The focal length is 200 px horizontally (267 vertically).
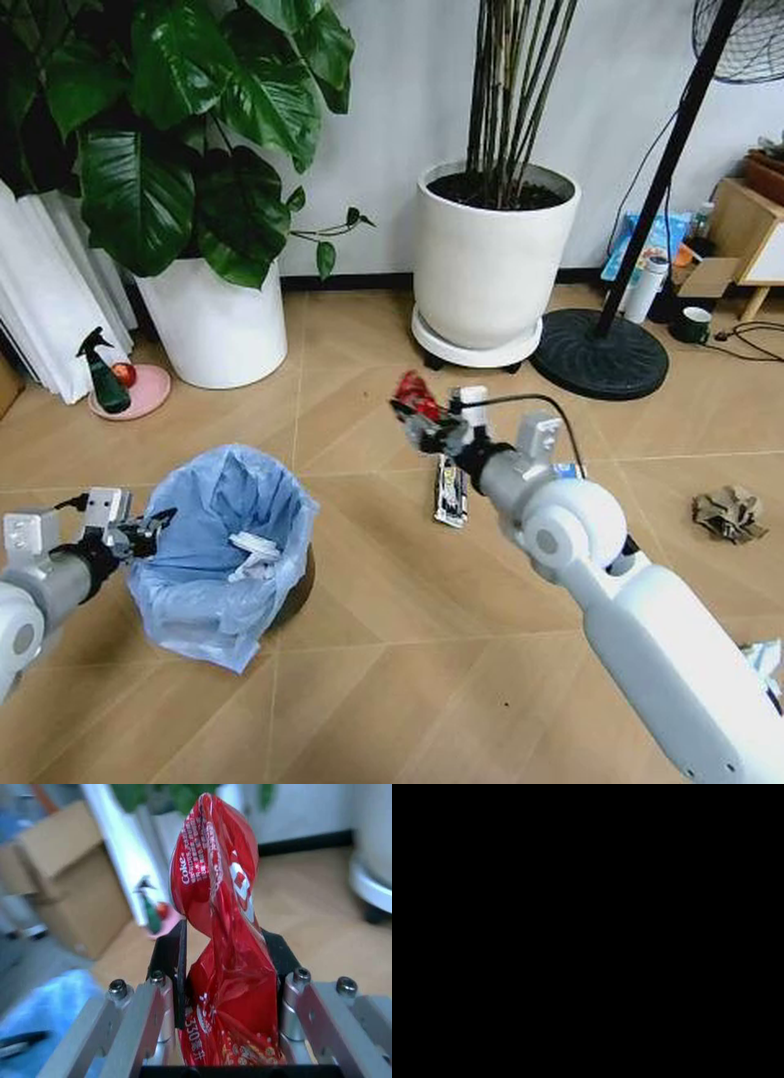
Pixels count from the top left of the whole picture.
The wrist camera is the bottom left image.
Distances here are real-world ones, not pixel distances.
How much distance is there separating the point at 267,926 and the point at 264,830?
53.5 cm

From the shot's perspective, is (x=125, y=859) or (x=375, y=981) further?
(x=125, y=859)

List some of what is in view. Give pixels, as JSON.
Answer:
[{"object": "crushed red can", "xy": [217, 937]}]

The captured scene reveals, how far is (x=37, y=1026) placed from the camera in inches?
12.60

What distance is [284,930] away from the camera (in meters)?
0.748

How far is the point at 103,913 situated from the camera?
111.2cm

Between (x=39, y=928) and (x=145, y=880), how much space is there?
1.148m

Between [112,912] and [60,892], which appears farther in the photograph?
[112,912]

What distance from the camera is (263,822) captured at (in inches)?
43.07

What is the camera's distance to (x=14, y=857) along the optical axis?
848mm

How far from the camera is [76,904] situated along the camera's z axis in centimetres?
99.8

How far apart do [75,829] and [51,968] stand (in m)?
0.713

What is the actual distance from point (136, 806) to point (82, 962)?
872 mm

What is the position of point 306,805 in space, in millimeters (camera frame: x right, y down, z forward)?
(557, -472, 958)

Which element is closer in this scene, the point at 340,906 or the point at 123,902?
the point at 340,906

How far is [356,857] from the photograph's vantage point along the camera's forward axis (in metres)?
0.676

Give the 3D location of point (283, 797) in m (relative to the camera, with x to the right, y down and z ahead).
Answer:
(0.457, -0.516, 0.992)

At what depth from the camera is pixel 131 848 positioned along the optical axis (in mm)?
984
